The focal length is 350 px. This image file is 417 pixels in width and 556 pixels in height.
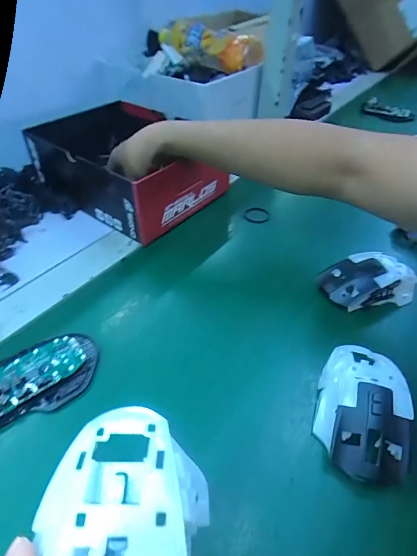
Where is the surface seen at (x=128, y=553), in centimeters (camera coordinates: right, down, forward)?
(-2.7, 9.4, 12.0)

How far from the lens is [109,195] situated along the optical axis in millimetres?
436

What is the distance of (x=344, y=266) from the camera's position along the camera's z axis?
38.3 cm

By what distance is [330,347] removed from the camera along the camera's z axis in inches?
16.21

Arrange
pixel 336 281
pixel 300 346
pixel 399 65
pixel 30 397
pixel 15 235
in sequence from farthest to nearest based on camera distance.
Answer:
pixel 399 65 > pixel 15 235 > pixel 300 346 > pixel 336 281 > pixel 30 397

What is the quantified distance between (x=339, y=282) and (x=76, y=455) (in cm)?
30.5

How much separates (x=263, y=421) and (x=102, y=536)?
29.8 centimetres

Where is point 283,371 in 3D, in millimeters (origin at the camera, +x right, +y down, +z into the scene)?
(89, 111, 416)

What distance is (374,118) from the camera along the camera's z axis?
30.78 inches

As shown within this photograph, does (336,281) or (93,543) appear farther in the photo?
(336,281)

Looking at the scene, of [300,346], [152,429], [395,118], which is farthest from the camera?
[395,118]

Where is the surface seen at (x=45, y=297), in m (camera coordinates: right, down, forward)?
(-0.180, 0.022, 0.387)

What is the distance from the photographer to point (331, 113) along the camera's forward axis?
30.98 inches

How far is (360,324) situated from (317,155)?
0.636 feet

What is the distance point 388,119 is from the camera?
778 millimetres

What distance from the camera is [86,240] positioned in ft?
1.534

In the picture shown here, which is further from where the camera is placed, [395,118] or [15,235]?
[395,118]

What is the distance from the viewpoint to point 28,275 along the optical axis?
16.13 inches

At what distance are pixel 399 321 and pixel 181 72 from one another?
20.39 inches

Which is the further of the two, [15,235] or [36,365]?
[15,235]

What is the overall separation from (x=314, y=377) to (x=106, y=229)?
32.6cm

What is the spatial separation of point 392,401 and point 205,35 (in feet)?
2.181

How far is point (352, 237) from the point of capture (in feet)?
1.458
